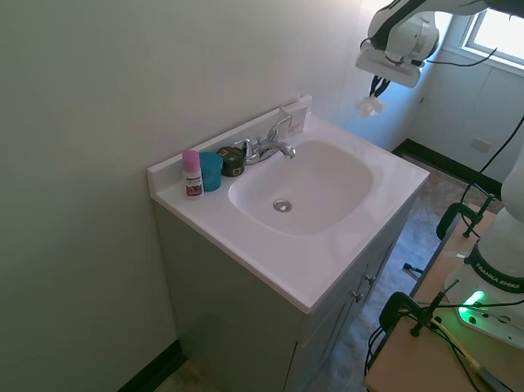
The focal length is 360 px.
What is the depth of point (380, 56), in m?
1.054
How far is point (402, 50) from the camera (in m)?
0.902
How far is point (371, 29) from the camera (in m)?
0.893
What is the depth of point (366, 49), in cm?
104.6
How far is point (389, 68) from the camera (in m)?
1.076
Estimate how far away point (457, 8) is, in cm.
72.0
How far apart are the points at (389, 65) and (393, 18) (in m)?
0.258
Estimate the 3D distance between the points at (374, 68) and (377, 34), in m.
0.213
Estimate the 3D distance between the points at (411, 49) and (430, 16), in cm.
9.1
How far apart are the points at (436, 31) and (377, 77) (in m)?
0.249
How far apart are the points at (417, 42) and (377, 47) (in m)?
0.095
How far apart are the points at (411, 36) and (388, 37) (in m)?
0.058
